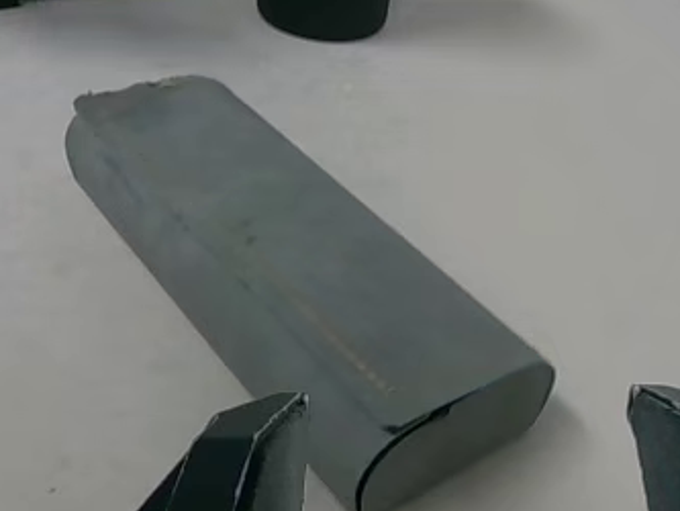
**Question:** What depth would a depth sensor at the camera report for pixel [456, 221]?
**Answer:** It's about 265 mm away.

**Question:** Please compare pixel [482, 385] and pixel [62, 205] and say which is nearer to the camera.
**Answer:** The nearer one is pixel [482, 385].

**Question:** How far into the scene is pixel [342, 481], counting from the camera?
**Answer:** Close to 163 mm.

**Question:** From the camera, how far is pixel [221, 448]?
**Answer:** I'd estimate 78 mm.

